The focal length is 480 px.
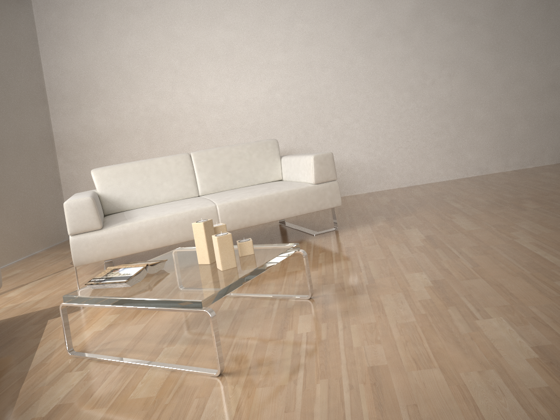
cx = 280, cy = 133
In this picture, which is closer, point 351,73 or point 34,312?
point 34,312

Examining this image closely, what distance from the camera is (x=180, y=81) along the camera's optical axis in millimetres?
5280

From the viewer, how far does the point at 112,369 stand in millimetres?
1756

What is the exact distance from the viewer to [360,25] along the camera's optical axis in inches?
201

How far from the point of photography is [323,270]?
8.38 feet

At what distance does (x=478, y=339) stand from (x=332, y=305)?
652 mm

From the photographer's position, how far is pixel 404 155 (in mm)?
5069

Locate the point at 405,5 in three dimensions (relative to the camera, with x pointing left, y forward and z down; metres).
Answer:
(-1.33, 5.06, -1.35)

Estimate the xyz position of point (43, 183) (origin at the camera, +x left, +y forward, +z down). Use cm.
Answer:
(251, 507, 53)

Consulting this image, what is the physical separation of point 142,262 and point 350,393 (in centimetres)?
114

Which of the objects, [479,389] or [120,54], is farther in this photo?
[120,54]

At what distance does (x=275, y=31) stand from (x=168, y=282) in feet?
12.2

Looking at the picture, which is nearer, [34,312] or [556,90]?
[34,312]

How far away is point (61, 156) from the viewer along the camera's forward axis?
5.41 m

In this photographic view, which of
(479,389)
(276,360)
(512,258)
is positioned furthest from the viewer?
(512,258)

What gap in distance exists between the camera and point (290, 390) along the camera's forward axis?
1.41 metres

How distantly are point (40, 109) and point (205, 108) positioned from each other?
1.81 metres

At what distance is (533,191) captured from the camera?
372 cm

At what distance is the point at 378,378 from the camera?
1.39m

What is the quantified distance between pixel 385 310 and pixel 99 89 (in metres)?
4.41

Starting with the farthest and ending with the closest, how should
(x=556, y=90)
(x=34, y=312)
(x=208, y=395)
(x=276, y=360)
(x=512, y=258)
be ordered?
1. (x=556, y=90)
2. (x=34, y=312)
3. (x=512, y=258)
4. (x=276, y=360)
5. (x=208, y=395)

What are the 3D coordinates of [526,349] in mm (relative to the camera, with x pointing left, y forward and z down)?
(-730, 1417, 638)

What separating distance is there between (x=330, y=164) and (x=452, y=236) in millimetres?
945
